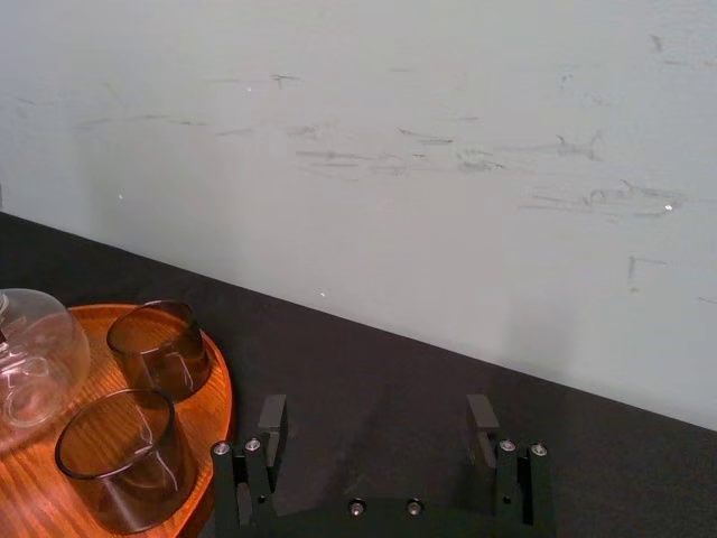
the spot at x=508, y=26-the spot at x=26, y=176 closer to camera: spot at x=508, y=26
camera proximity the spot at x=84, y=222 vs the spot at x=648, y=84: spot at x=648, y=84
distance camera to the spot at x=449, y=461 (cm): 30.4
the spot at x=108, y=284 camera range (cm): 53.0
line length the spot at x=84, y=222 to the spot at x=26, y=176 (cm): 12.3
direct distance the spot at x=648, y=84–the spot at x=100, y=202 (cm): 61.2
